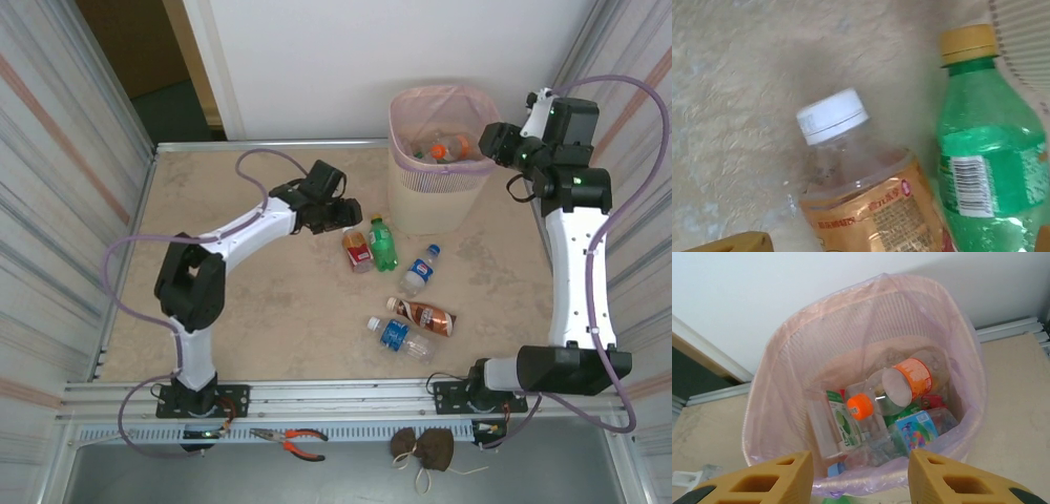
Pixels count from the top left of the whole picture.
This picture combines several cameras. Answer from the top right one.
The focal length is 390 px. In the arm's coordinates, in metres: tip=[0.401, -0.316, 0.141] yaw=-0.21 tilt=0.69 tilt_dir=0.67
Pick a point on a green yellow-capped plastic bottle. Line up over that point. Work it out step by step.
Green yellow-capped plastic bottle: pixel (992, 194)
Where the gripper would land: (808, 192)
Error right in the image: about 0.083 m
Error up in the image: about -0.004 m
Image right, in the arm's axes = (cos(yaw), sin(yaw)) = (cos(-0.21), sin(-0.21)) = (0.978, -0.208)
Image up, in the arm's axes = (-sin(yaw), cos(yaw)) = (0.208, 0.978)
Move = error right * image right + error up * image up = 0.083 * (0.978, -0.208) + (-0.004) * (0.208, 0.978) = (0.080, -0.021) m
Goal = tip + move = (0.401, -0.316) + (0.080, -0.021) = (0.481, -0.337) m
Distance to move = sqrt(0.080^2 + (-0.021)^2) = 0.083 m
Lined up before moving (within 0.02 m)? 0.083 >= 0.02, so no
